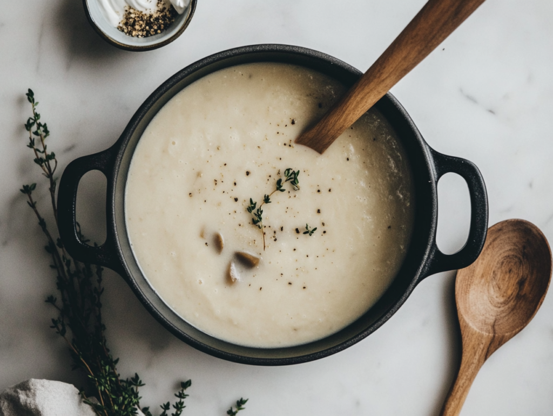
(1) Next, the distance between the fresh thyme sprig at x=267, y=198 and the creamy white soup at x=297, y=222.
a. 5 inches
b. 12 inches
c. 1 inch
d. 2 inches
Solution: c
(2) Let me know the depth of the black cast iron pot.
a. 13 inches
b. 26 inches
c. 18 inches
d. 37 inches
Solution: c
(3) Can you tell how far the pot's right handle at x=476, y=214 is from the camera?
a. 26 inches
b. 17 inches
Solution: b
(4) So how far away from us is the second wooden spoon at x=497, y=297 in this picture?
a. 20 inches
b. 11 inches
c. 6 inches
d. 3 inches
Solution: a
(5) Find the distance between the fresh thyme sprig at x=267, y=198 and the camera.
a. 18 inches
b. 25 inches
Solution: a
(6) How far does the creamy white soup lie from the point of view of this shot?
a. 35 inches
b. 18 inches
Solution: b
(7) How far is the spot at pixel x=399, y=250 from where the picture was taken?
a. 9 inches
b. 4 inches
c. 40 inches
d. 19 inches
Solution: d
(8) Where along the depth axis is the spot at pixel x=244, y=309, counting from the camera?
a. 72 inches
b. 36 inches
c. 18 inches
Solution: c
